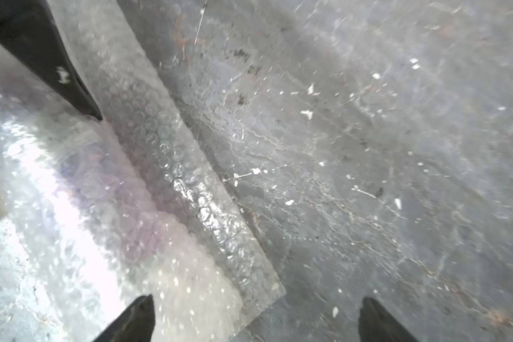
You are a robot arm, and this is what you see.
- lateral gap to the bubble wrap at (x=124, y=84) (mm; use signs: + is right): -118
- TCP to the bubble wrap at (x=124, y=84) along tool axis (mm): 158
